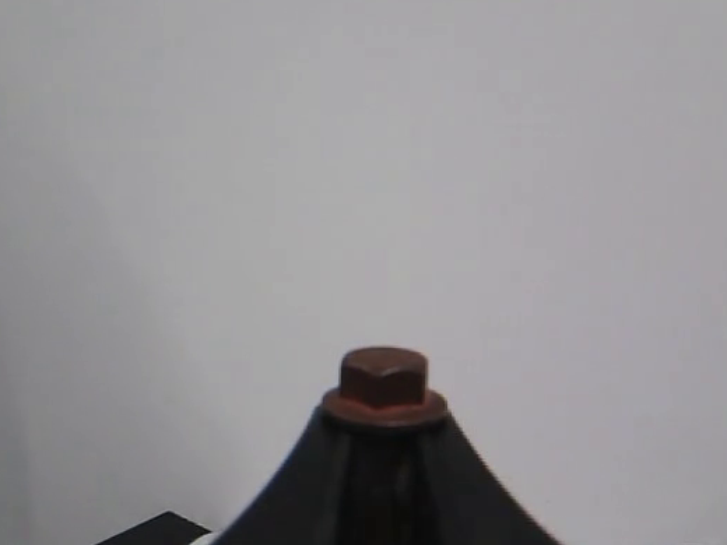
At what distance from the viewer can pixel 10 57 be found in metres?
0.859

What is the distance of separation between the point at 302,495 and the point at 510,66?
559 millimetres

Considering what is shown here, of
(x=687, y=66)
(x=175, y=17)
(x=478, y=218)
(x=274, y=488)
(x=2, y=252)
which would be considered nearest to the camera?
(x=274, y=488)

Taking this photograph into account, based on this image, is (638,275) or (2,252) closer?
(638,275)

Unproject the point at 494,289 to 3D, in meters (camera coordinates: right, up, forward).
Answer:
(0.119, -0.016, 0.627)

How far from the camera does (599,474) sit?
2.006 ft

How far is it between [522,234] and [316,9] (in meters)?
0.291

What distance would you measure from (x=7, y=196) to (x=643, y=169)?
0.768 meters

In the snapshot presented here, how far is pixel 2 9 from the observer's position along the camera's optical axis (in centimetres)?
84.7

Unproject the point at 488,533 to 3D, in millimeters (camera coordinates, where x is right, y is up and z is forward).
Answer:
(14, -29, 78)

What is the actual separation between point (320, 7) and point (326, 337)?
12.83 inches

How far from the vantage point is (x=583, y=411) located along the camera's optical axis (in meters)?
0.608

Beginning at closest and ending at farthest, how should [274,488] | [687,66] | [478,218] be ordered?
[274,488], [687,66], [478,218]

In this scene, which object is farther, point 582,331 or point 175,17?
point 175,17

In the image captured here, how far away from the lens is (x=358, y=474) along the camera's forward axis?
108mm

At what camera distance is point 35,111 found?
2.807ft

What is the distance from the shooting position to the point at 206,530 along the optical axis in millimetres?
819

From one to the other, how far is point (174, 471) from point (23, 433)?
25.9 centimetres

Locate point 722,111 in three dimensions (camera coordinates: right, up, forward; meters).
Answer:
(0.271, 0.122, 0.525)

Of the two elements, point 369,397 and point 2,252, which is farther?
point 2,252

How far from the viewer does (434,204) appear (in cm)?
64.0

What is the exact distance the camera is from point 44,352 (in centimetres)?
91.1

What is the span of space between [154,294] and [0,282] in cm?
26.6
